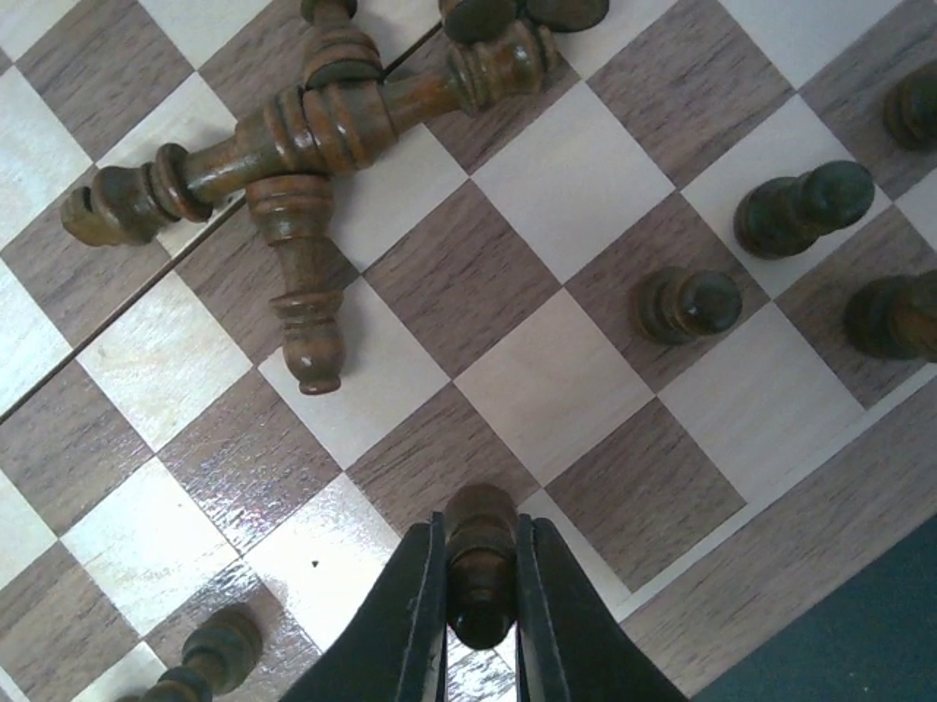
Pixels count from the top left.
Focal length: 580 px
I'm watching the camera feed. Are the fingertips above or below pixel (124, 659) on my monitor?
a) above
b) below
a
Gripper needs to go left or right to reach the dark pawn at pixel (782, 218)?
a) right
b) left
a
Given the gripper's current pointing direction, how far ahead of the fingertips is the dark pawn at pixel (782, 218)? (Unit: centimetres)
3.1 cm
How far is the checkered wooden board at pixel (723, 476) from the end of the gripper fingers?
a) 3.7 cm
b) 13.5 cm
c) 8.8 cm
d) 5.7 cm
d
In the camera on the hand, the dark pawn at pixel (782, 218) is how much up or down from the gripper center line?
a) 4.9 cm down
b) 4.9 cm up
b
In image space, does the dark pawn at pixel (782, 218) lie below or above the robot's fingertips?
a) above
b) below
a
